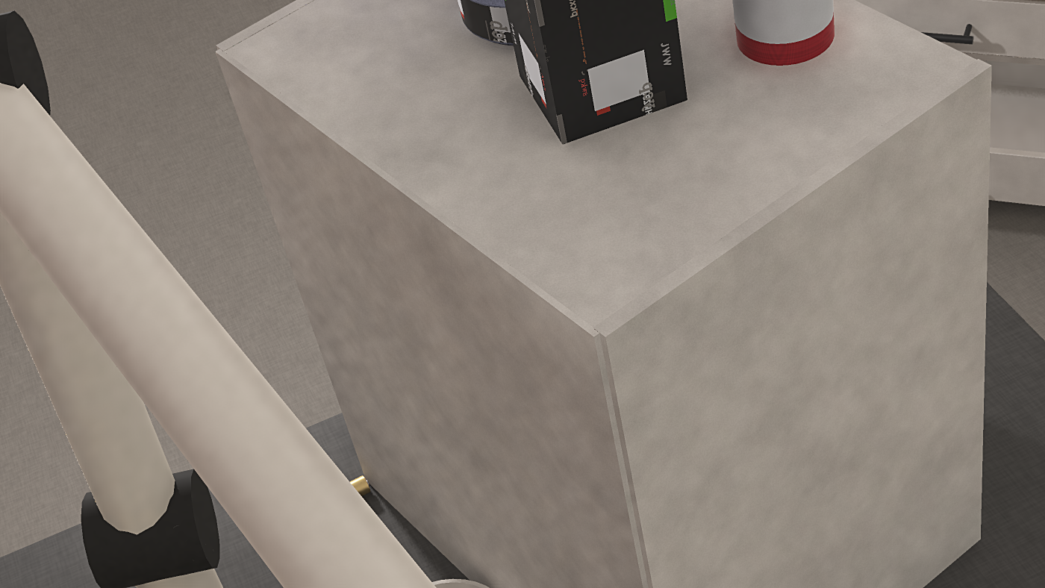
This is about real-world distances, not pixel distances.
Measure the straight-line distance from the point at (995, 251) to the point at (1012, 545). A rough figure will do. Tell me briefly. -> About 142 cm apart.
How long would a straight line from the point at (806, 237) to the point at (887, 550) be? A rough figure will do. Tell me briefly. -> Around 32 cm.
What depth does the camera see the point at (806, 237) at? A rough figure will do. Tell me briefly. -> Its depth is about 91 cm.
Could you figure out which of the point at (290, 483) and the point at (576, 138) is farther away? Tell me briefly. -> The point at (576, 138), by depth.
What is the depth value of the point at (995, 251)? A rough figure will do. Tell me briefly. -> It's about 257 cm away.
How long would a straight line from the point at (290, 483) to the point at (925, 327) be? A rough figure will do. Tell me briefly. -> It's about 46 cm.
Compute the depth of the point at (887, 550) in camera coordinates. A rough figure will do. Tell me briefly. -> 114 cm or so.
